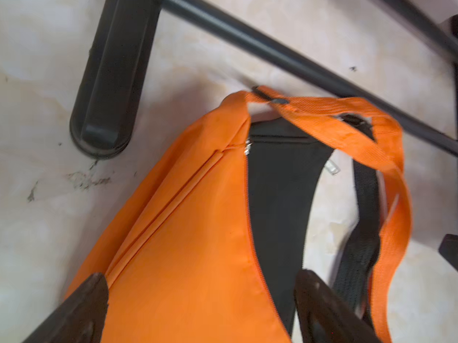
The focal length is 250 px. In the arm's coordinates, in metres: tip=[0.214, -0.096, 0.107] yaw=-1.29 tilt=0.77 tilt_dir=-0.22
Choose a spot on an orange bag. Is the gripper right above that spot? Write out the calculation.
Orange bag: at (192, 320)
Going straight down, the gripper lands at: (157, 256)
Offset right in the image ~ 0.028 m
Offset up in the image ~ -0.043 m
Image right, in the arm's axes = (cos(yaw), sin(yaw)) = (cos(-1.29), sin(-1.29)) = (0.277, -0.961)
Image up, in the arm's axes = (-sin(yaw), cos(yaw)) = (0.961, 0.277)
Move = offset right * image right + offset up * image up = 0.028 * (0.277, -0.961) + (-0.043) * (0.961, 0.277) = (-0.034, -0.039) m
New position = tip + move = (0.214, -0.096) + (-0.034, -0.039) = (0.180, -0.135) m
Distance to move = sqrt((-0.034)**2 + (-0.039)**2) = 0.052 m
Lined up (within 0.02 m)? 0.052 >= 0.02, so no
